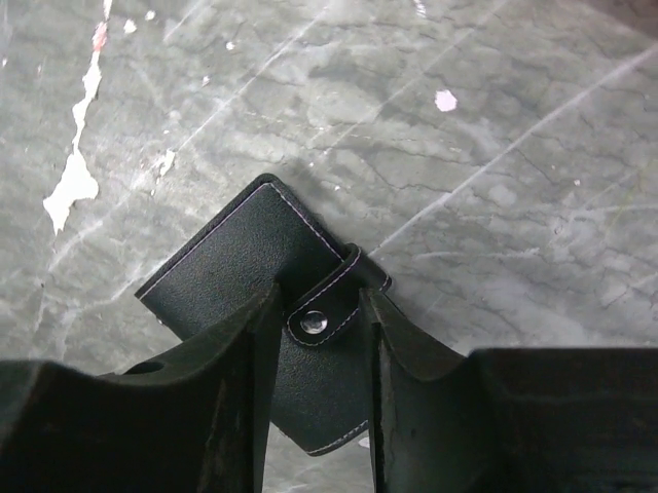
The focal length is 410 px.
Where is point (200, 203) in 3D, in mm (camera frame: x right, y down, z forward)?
(-54, -16, 160)

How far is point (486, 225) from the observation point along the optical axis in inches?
5.96

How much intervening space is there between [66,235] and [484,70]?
178 millimetres

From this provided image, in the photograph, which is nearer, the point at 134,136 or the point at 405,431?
the point at 405,431

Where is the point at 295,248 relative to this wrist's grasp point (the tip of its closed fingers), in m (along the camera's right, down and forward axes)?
(-0.012, -0.015, 0.002)

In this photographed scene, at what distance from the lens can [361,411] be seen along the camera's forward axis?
0.164m

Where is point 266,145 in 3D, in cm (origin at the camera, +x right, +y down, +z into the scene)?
(-2.6, -3.6, 14.9)

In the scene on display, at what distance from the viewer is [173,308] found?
0.166m

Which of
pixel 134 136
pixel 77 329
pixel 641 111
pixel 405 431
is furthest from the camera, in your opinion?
pixel 77 329

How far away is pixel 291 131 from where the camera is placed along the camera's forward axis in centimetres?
14.6

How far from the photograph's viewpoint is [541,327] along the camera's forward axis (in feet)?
0.540

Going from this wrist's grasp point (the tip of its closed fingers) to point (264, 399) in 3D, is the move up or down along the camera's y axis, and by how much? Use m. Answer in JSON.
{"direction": "down", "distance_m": 0.030}

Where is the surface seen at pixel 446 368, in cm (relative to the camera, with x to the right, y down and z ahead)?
(2.0, 2.2, 7.3)

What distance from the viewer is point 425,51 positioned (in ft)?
0.433

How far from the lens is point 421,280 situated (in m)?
0.163

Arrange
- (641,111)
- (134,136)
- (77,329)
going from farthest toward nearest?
(77,329)
(134,136)
(641,111)

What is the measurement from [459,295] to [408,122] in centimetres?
7.1

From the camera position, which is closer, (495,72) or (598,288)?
(495,72)

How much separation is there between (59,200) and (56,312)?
0.190 ft

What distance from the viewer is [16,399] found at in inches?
1.27

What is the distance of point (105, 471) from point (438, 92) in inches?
5.26

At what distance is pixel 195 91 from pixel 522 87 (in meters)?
0.113

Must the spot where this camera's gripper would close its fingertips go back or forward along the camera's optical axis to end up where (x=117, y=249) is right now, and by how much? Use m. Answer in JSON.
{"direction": "forward", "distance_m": 0.023}

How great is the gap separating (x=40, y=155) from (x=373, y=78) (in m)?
0.135

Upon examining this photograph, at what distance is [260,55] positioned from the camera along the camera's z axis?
0.138 m

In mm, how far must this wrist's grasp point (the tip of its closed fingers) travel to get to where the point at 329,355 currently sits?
29

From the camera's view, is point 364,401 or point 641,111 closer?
point 641,111
